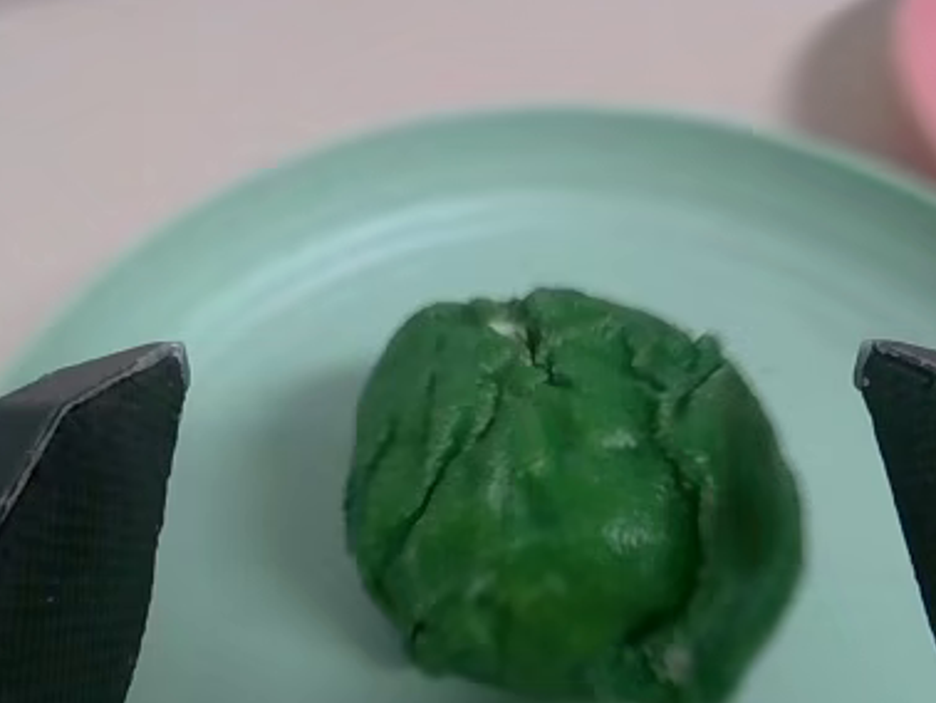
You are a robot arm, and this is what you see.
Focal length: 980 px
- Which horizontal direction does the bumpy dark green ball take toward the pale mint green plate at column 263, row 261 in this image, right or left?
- left
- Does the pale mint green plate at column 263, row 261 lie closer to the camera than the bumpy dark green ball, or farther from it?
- farther
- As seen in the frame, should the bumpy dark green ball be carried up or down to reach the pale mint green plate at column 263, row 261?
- up
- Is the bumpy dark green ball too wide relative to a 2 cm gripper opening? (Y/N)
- Y
